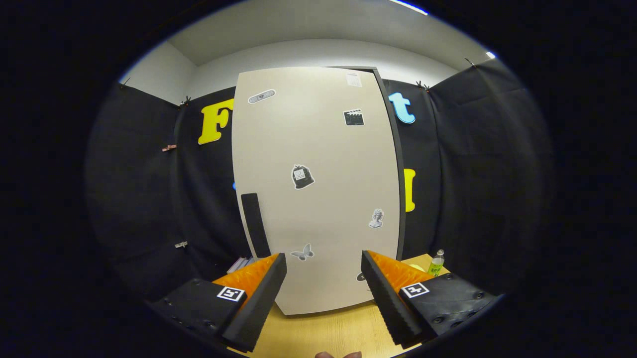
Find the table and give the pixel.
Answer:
(323, 333)

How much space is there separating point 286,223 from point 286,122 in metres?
0.228

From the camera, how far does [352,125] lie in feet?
1.070

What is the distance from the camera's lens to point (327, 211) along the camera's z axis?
322 millimetres

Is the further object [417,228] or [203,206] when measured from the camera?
[417,228]

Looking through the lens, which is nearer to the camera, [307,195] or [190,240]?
[307,195]

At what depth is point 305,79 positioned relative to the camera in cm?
29.6

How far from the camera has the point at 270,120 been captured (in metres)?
0.286

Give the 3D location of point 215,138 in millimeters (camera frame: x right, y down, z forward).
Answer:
(-597, -299, 740)

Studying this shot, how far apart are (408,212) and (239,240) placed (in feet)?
3.460

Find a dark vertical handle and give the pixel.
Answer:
(255, 224)

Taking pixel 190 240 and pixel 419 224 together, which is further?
pixel 419 224

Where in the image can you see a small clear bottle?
(436, 263)

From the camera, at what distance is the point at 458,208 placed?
2.666ft

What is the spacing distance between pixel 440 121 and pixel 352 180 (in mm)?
1104

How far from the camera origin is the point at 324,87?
0.308 meters

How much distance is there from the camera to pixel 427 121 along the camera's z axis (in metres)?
0.910

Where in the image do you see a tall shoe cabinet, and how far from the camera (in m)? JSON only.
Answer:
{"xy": [318, 189], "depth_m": 0.316}

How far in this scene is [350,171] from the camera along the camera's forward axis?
0.330 metres

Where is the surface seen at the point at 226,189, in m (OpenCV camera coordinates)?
(-0.509, 0.025, 0.759)

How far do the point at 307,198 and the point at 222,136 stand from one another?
2.485 feet
